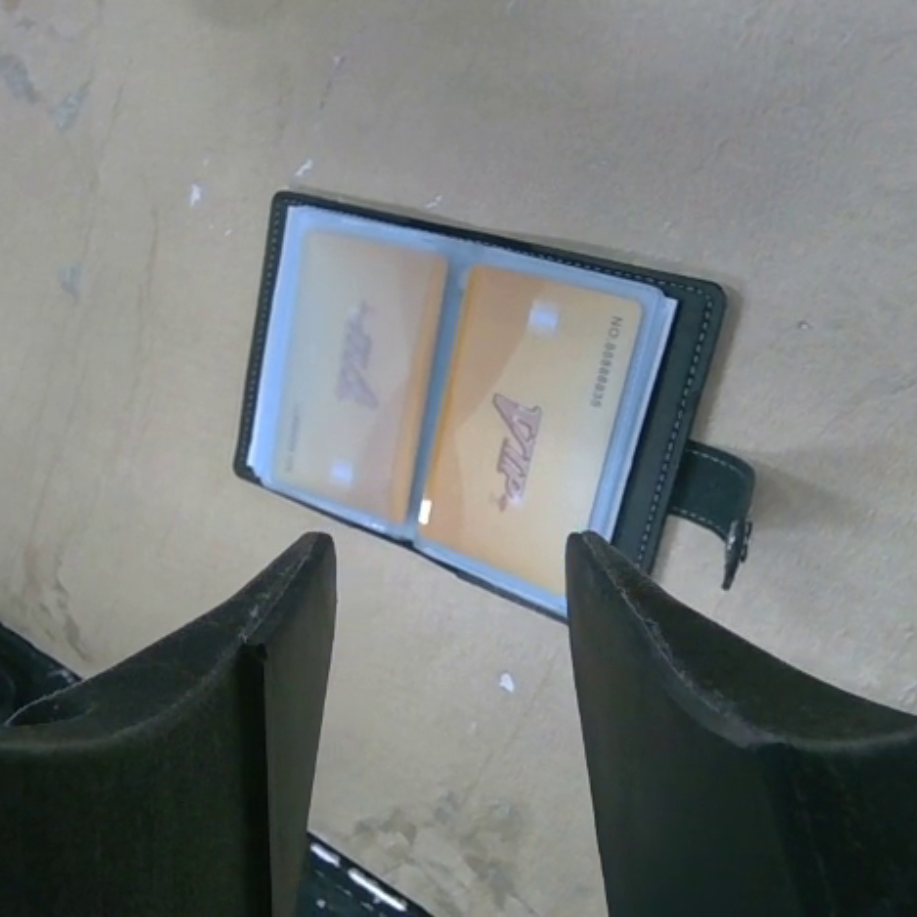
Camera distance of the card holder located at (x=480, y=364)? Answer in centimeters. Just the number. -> 25.1
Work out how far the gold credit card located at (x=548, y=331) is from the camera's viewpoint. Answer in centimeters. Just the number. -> 23.7
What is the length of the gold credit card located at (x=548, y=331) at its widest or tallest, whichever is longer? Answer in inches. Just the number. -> 3.4
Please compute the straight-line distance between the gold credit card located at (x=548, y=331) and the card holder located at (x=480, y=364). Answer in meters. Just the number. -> 0.025
